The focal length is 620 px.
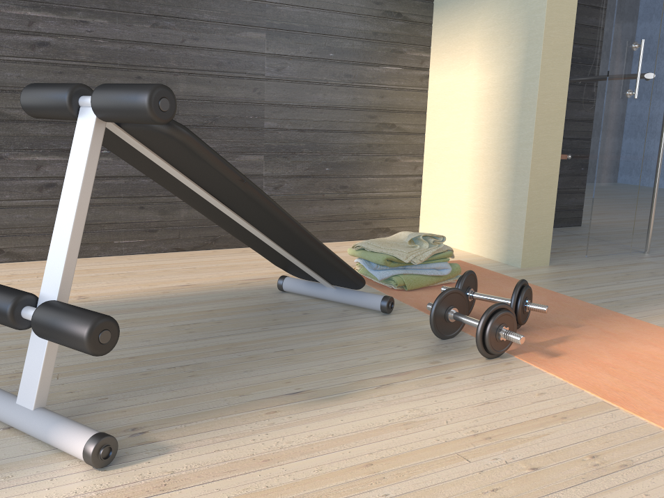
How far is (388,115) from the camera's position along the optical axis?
358 cm

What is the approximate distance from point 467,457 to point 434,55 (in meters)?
2.79

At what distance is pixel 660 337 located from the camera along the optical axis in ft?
6.94

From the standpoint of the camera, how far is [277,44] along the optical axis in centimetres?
319

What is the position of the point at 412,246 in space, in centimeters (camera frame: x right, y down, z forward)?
(36, -1, 271)

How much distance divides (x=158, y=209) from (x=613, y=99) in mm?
2405

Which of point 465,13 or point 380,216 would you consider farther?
point 380,216

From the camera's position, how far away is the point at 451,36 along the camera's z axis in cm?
345

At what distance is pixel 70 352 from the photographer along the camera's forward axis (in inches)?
71.1

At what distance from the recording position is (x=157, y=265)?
113 inches

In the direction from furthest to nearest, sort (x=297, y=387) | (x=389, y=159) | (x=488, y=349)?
(x=389, y=159)
(x=488, y=349)
(x=297, y=387)

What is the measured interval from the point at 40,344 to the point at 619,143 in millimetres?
3012

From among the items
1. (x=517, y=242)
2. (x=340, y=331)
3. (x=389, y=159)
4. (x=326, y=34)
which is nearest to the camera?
(x=340, y=331)

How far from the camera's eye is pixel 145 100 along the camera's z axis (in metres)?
1.23

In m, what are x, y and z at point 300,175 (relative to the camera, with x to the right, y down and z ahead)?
(-0.17, -0.40, 3.40)

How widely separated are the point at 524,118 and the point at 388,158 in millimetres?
888

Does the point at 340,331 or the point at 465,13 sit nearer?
the point at 340,331

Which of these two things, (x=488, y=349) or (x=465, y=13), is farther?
(x=465, y=13)

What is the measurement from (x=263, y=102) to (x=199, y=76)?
1.16 feet

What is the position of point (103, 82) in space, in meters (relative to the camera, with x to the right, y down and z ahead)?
(-1.05, -0.77, 2.85)

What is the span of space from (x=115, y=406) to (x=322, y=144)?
87.0 inches

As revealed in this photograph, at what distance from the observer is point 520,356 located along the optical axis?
6.19 feet

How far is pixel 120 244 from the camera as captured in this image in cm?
303
